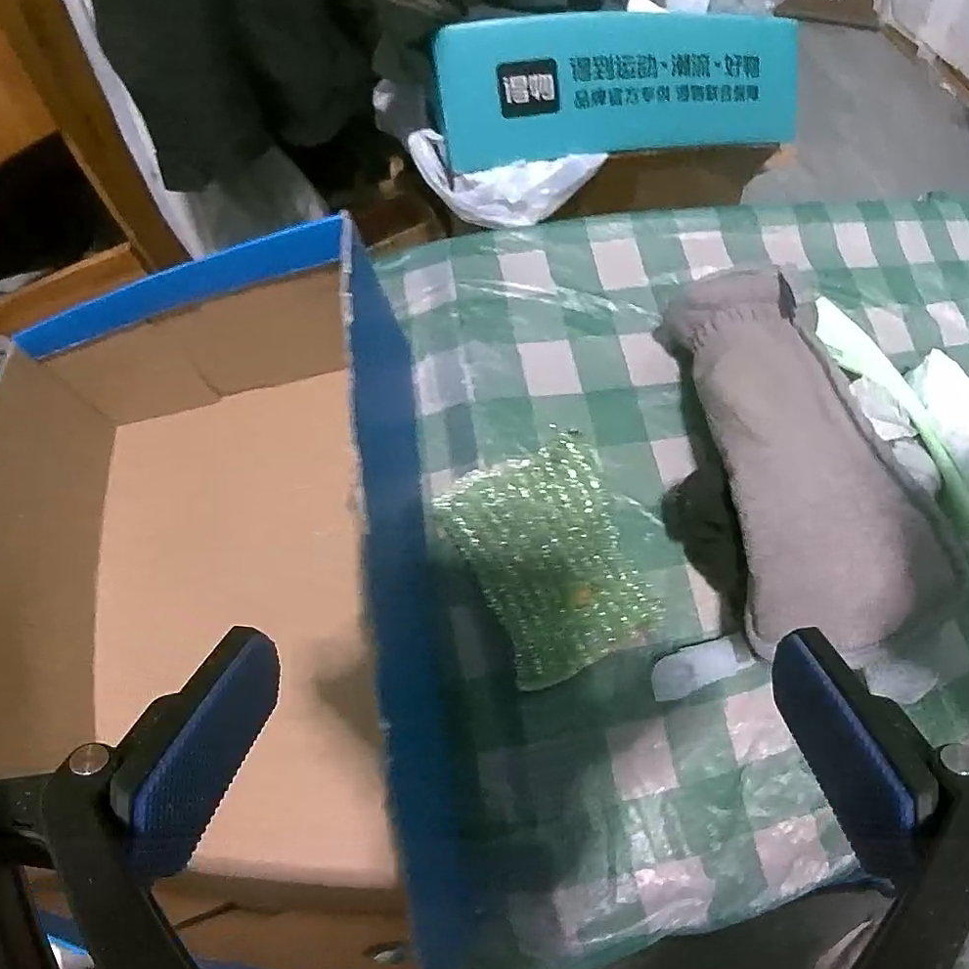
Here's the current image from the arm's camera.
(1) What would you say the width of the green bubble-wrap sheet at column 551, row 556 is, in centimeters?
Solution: 6.8 centimeters
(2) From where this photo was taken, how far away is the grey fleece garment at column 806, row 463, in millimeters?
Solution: 244 millimeters
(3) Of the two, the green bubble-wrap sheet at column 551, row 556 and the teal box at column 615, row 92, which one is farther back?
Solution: the teal box
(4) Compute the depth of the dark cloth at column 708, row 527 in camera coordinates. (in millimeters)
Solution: 268 millimeters
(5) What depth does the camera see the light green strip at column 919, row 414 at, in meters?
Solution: 0.271 meters
